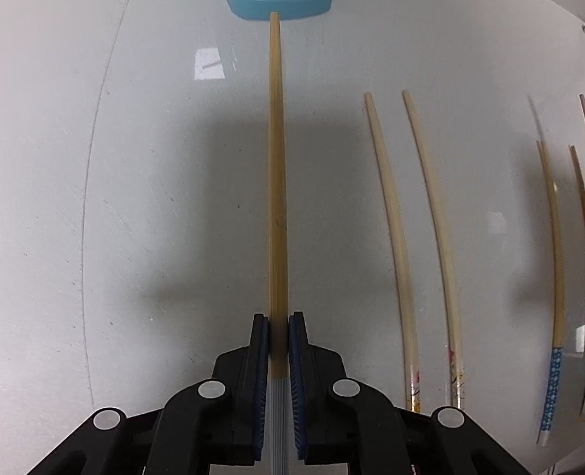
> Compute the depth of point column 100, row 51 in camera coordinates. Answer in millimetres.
The depth is 185 millimetres.
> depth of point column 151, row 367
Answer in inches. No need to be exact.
The camera is 6 inches from point column 151, row 367.
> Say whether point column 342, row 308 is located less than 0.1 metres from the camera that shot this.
no
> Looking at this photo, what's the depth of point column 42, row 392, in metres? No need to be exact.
That's 0.14 metres.
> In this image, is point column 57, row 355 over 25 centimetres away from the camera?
no
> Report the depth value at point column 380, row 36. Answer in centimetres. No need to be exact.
That's 22 centimetres.
